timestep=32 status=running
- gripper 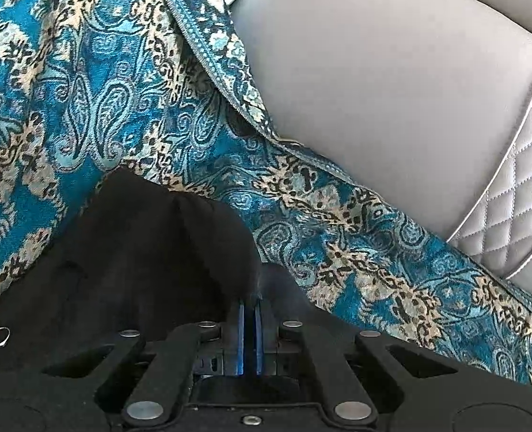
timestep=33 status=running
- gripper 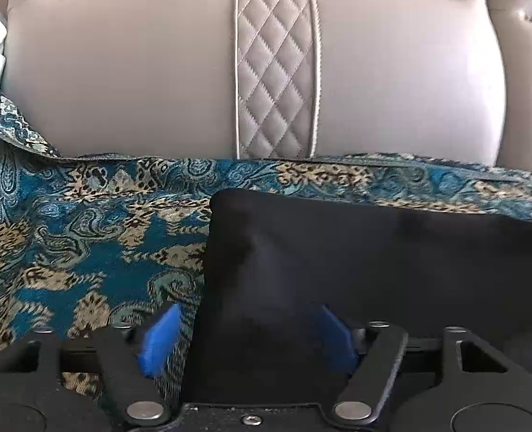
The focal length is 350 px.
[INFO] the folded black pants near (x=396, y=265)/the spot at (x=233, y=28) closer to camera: the folded black pants near (x=396, y=265)
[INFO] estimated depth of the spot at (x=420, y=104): 37.9 centimetres
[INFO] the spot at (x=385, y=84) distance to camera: 36.7 centimetres
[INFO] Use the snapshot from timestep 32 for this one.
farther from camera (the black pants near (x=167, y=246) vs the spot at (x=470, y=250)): the spot at (x=470, y=250)
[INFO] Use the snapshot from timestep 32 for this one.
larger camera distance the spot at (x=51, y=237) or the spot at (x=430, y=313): the spot at (x=430, y=313)
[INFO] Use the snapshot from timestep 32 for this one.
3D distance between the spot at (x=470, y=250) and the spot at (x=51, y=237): 37.3 centimetres
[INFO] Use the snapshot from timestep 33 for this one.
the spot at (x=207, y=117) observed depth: 36.5 centimetres
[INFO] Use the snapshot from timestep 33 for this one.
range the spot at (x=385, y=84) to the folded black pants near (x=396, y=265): 25.0 centimetres
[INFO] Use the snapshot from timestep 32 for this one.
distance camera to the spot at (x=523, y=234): 27.6 centimetres
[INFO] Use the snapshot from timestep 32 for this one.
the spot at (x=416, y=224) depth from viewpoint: 32.5 centimetres
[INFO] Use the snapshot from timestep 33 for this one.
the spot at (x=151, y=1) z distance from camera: 33.2 centimetres
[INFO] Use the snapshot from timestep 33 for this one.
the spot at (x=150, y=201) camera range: 33.0 centimetres
